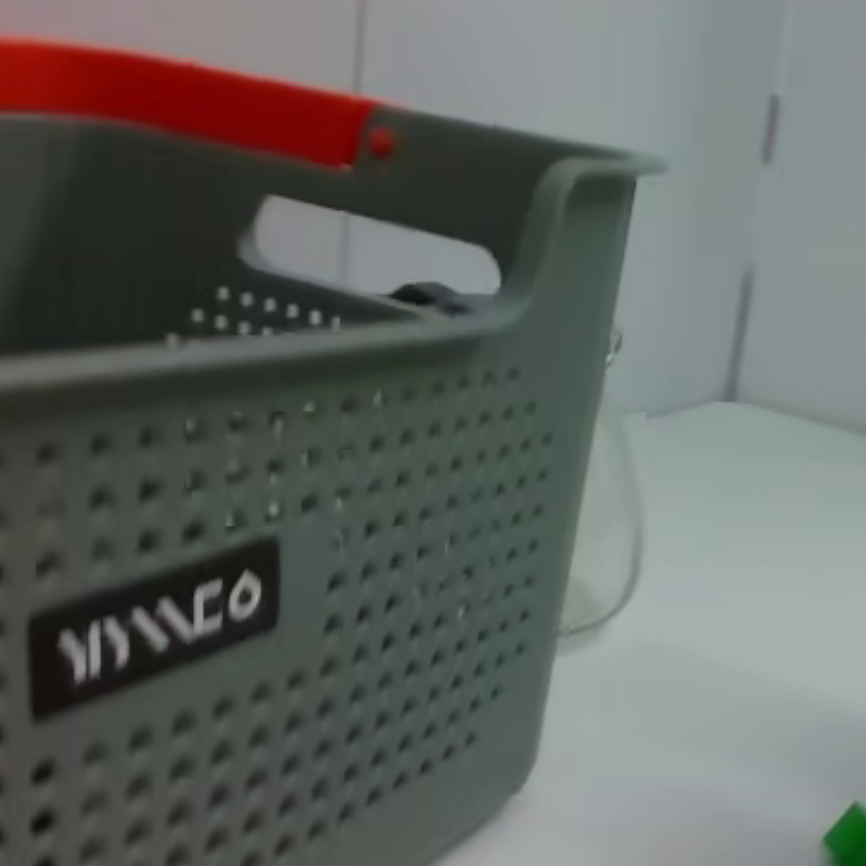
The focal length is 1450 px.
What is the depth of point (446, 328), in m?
0.32
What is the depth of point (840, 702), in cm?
54.5
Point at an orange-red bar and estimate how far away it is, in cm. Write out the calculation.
Pixel: (120, 92)
Edges: (131, 123), (140, 54)
Apparent size = √((140 - 131)² + (123 - 54)²) = 70 px
Actual size ≈ 2.4 cm
Distance from the camera = focal length × actual size / apparent size = 1450 × 2.4 / 70 = 49.7 cm
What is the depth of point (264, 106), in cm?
49.4
